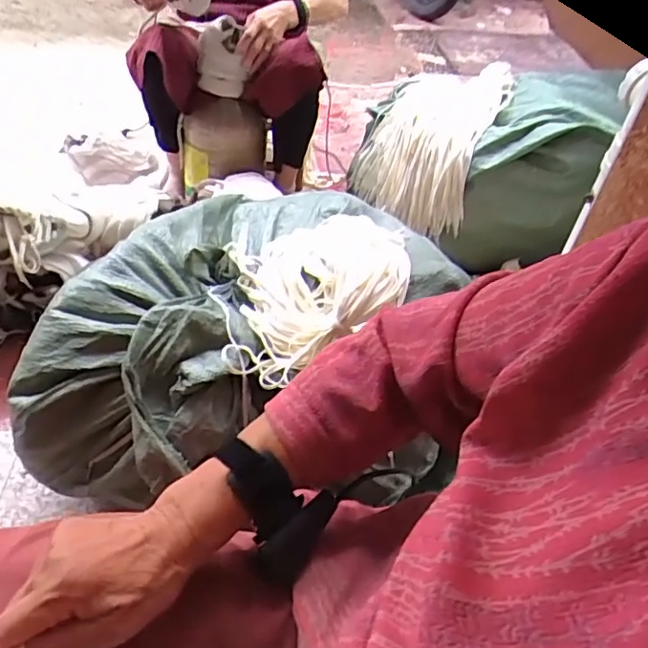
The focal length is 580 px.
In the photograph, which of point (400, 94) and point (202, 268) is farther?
point (400, 94)

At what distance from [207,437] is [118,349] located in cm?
16.3

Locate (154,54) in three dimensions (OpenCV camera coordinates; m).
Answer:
(-0.352, -0.559, 1.196)

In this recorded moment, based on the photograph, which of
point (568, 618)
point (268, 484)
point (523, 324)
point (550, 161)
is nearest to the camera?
point (568, 618)

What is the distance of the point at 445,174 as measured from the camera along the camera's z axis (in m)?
1.278

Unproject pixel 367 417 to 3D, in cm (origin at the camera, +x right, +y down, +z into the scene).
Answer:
(3.1, 6.6, 41.0)

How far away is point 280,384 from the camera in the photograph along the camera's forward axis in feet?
2.339

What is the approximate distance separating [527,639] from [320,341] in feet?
1.589

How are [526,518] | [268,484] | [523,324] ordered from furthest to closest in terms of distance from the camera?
[268,484]
[523,324]
[526,518]

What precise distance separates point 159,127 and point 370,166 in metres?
0.521

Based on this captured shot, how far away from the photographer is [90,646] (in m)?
0.330

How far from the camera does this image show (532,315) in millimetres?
313

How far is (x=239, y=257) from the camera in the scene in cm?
84.9

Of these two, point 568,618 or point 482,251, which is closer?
point 568,618

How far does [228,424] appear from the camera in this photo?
0.729 meters

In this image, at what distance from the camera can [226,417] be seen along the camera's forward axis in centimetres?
72.3

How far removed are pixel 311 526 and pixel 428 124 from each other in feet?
3.623

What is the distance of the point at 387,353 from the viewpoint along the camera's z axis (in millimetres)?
407

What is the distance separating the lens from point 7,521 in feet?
2.744

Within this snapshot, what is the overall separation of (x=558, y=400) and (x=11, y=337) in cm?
106.5

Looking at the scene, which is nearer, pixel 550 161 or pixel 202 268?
pixel 202 268

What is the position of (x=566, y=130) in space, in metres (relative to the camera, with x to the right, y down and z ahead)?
(0.520, -0.415, 1.235)

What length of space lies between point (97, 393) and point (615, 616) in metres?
0.653
